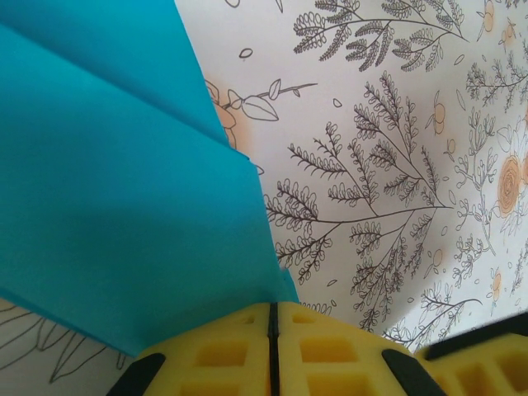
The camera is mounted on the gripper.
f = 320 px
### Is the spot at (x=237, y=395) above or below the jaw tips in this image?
Below

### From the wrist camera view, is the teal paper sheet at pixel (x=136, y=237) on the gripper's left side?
Yes

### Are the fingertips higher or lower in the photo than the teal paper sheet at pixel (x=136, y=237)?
Lower

